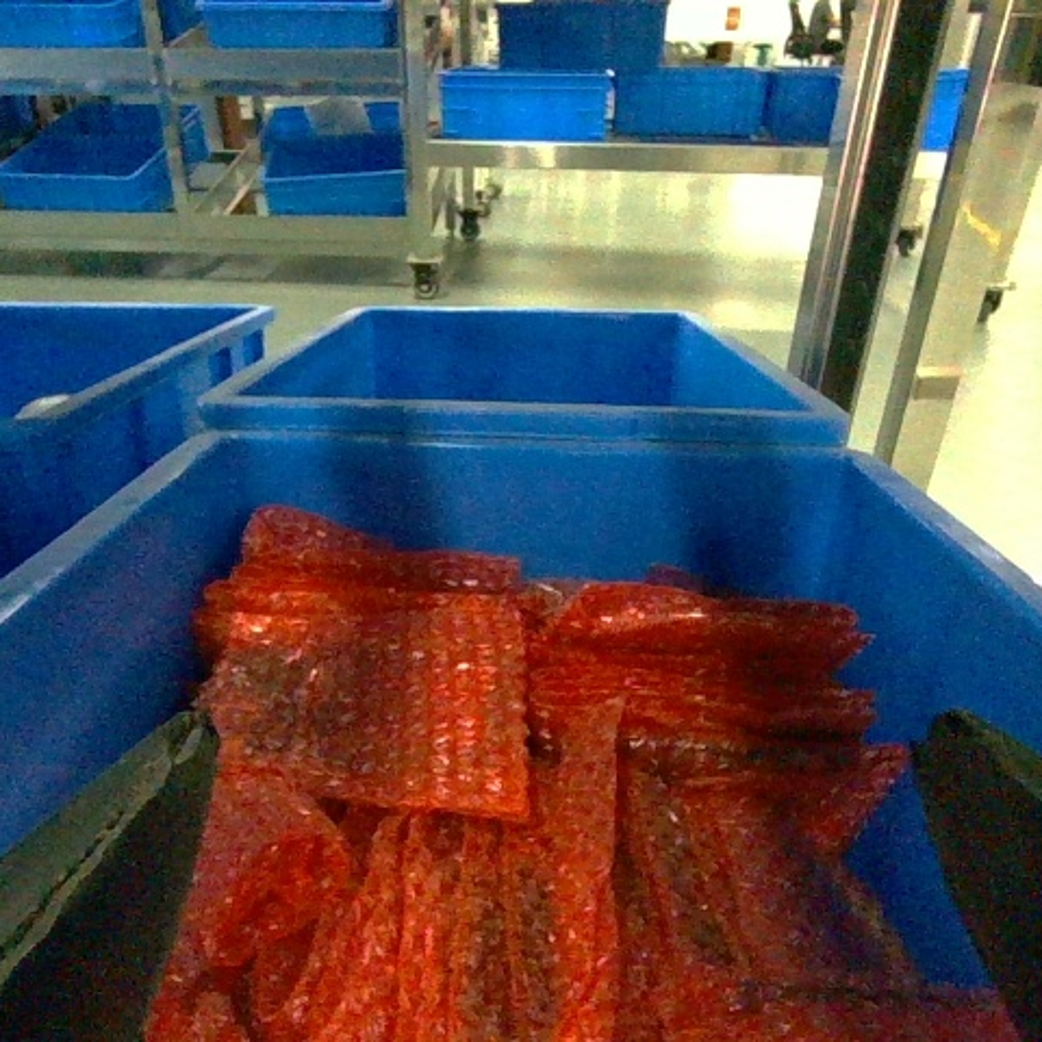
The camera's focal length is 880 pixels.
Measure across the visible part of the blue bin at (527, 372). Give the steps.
Actual span ~ 35.9 cm
Edge pixels: (258, 366), (798, 380)
Span in the image = sqrt((798 - 258)**2 + (380 - 366)**2) = 540 px
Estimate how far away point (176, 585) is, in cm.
38.9
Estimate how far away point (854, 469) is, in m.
0.448
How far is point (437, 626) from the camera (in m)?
0.387
